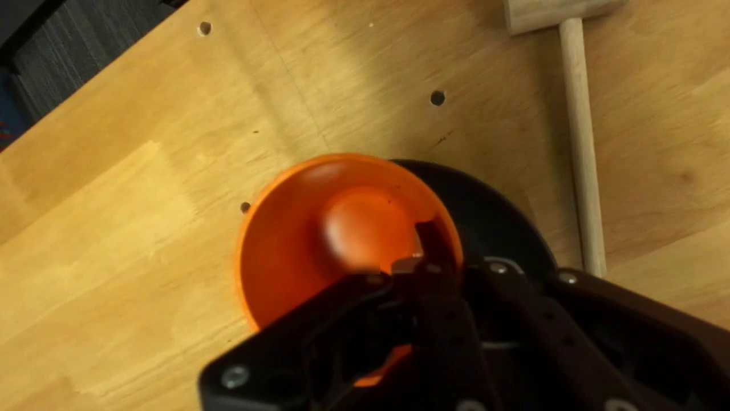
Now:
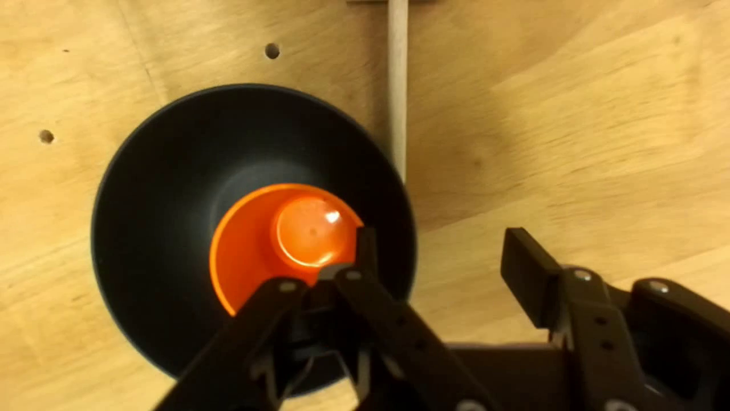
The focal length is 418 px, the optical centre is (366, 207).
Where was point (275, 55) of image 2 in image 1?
[440, 101]
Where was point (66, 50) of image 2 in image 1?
[256, 131]
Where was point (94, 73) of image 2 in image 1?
[279, 147]
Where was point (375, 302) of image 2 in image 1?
on the gripper
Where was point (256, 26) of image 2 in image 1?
[419, 78]
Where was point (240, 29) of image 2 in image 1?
[404, 84]
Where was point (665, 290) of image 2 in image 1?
on the gripper
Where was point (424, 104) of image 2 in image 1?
[609, 122]
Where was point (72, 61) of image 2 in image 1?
[261, 140]
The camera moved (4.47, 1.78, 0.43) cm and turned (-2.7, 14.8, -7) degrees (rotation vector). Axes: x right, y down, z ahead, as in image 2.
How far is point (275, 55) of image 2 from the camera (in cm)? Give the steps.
Match in image 1: (440, 101)
Lens distortion: small
With the camera's turn undone = (440, 101) rotated by (2.7, -14.8, 7) degrees = (345, 85)
Parallax in x = 345 - 275 = 70 px
Pixels from centre = 345 - 366 = -21 px
Depth = (focal length * move right - pixels from centre * move ahead) / parallax = (418 * 4.47 - (-21) * 0.43) / 70 = (1868.46 - (-9.03)) / 70 = 1877.49 / 70 = 26.8 cm
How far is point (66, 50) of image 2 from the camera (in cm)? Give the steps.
Match in image 1: (256, 131)
Lens distortion: small
With the camera's turn undone = (256, 131) rotated by (2.7, -14.8, 7) degrees = (141, 79)
Parallax in x = 141 - 66 = 75 px
Pixels from centre = 141 - 366 = -225 px
Depth = (focal length * move right - pixels from centre * move ahead) / parallax = (418 * 4.47 - (-225) * 0.43) / 75 = (1868.46 - (-96.75)) / 75 = 1965.21 / 75 = 26.2 cm
